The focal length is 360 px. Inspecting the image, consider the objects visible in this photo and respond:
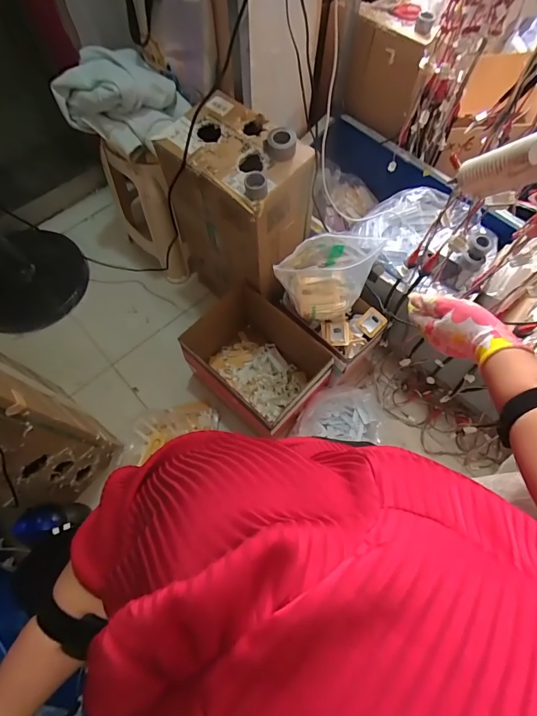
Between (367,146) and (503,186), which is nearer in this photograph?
(503,186)

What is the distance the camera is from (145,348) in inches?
49.98

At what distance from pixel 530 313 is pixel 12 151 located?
1884 mm

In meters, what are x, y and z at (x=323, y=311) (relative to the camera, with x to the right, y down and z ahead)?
(0.146, -0.125, 0.968)

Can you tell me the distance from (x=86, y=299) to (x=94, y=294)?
33 millimetres

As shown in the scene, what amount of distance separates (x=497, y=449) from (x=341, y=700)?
123.9cm

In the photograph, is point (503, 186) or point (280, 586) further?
point (503, 186)

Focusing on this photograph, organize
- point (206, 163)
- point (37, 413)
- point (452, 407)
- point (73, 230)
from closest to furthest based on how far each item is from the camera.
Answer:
point (37, 413) → point (206, 163) → point (452, 407) → point (73, 230)

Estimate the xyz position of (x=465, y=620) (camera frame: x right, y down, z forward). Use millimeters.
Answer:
(66, 88, 121)

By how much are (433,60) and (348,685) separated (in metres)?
1.252

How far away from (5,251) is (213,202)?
0.867 meters

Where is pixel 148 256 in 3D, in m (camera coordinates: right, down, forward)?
(-0.460, -0.389, 1.403)

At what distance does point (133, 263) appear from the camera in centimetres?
137.0

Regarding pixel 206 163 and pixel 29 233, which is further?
pixel 29 233

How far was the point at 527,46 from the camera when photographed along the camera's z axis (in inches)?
65.08

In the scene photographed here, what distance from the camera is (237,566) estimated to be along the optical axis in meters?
0.126

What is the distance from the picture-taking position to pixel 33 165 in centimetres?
153.2

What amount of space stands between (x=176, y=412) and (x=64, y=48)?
1179 mm

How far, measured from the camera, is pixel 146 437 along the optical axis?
3.573 ft

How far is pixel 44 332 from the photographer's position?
49.64 inches

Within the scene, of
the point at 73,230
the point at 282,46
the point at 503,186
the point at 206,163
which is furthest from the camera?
the point at 73,230

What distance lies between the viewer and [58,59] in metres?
1.156

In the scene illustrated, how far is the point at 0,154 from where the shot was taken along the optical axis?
1.441m
